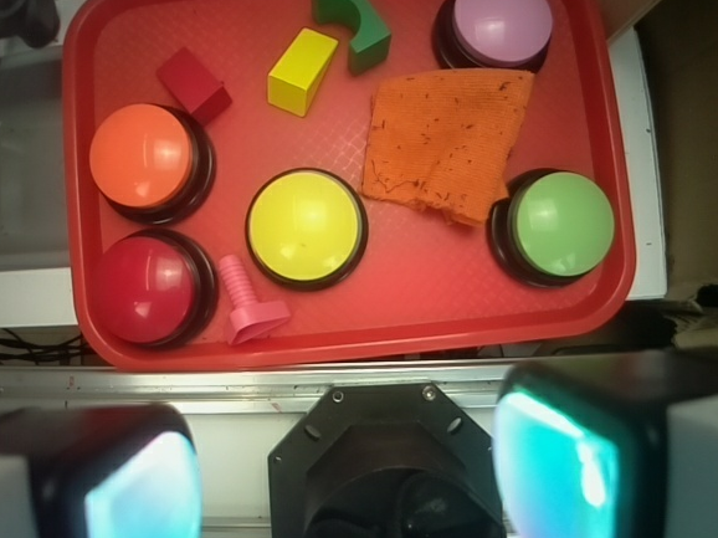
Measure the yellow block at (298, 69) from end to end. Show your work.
Real size ≈ 5.9 cm
Edge pixels: (281, 107), (315, 33)
Size in pixels = √((315 - 281)² + (107 - 33)²) = 81 px
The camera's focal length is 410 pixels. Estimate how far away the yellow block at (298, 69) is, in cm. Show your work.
Distance = focal length · real size / size in pixels = 410 · 5.9 / 81 = 29.9 cm
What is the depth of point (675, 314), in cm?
31.2
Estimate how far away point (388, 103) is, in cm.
28.3
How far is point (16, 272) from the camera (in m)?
0.30
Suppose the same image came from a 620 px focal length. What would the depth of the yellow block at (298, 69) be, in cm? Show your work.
Distance = focal length · real size / size in pixels = 620 · 5.9 / 81 = 45.2 cm
